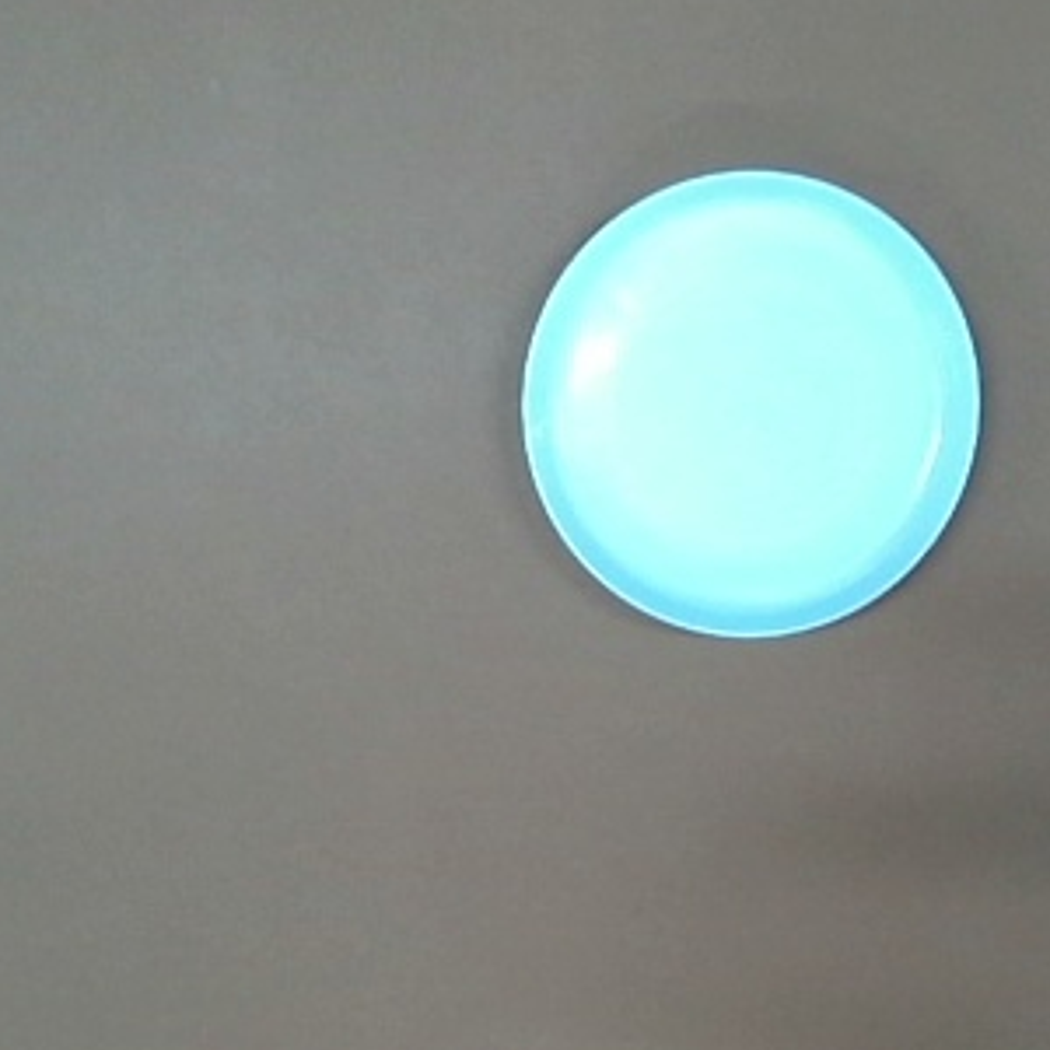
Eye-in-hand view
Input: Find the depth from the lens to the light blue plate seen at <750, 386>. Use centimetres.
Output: Approximately 56.0 centimetres.
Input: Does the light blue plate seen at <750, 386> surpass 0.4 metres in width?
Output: nope
